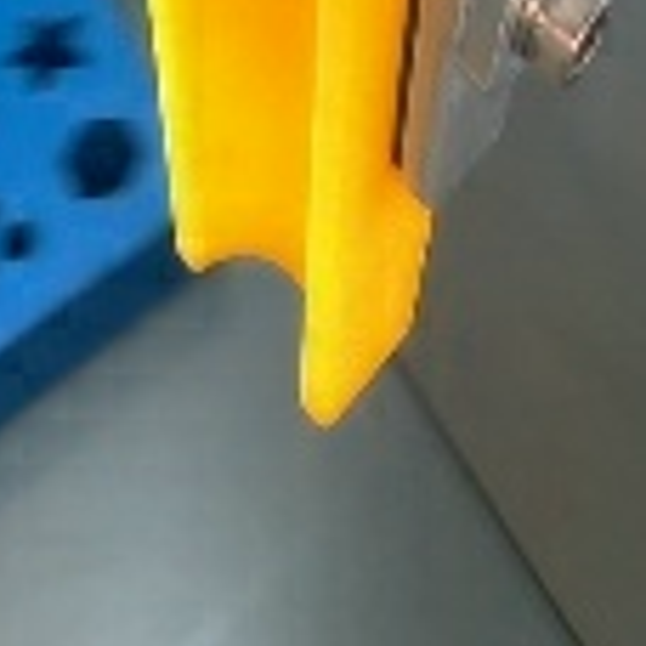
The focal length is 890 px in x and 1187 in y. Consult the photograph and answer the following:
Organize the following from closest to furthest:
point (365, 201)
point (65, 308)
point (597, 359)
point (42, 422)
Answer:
1. point (365, 201)
2. point (597, 359)
3. point (65, 308)
4. point (42, 422)

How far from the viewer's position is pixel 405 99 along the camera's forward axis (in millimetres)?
121

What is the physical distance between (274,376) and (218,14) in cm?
33.5

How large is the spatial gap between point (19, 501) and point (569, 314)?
0.27 m

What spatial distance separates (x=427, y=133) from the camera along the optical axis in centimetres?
11.9

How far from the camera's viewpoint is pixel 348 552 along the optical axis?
437 millimetres

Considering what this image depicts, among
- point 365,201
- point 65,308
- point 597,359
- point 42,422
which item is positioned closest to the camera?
point 365,201

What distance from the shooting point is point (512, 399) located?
0.43 m

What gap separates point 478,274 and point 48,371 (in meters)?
0.22

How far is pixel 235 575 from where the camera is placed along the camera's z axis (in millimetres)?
432

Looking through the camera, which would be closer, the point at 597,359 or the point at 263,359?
the point at 597,359

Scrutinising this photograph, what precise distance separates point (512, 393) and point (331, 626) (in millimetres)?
117

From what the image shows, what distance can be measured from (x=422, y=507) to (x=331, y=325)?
29.9cm

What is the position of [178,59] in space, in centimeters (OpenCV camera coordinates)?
(-2.5, -3.4, 14.7)

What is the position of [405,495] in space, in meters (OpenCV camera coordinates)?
(0.040, 0.063, 0.447)

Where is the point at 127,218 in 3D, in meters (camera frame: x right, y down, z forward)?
(-0.099, -0.040, 0.443)

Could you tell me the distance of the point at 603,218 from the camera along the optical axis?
1.292ft

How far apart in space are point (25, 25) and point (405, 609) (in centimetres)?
31.4

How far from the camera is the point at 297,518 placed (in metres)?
0.44

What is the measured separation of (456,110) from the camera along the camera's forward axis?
0.12 meters

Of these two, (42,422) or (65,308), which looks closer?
(65,308)

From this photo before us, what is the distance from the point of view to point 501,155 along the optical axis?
42.1 cm

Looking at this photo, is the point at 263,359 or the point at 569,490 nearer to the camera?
the point at 569,490
